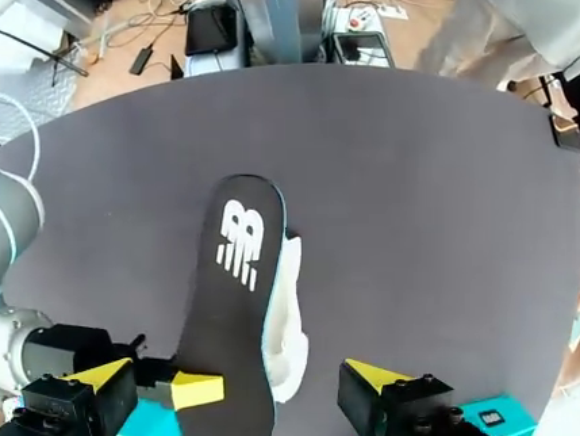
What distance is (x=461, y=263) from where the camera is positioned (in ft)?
1.460

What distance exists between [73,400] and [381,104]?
52.6cm

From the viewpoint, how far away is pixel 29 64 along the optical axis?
3.722ft

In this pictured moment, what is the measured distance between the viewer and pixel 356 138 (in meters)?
0.458

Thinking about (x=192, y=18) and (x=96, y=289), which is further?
(x=192, y=18)

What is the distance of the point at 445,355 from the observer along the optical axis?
44.1cm

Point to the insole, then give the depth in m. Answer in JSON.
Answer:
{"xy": [235, 317], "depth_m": 0.188}

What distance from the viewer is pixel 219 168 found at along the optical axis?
46.7 cm

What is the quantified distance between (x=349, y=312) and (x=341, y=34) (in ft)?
2.975

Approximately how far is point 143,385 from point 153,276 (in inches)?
13.18

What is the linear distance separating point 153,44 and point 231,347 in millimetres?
1703

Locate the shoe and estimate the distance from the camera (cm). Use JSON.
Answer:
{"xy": [285, 332], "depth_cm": 35.5}

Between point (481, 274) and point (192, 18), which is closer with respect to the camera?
point (481, 274)

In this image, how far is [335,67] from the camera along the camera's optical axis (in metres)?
0.461

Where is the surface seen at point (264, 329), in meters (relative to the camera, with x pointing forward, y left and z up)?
(0.187, 0.016, -0.077)

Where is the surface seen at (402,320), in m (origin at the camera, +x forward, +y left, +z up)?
(0.447, -0.201, -0.167)

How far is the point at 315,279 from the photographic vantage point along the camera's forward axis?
0.455 m

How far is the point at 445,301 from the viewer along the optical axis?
445 mm
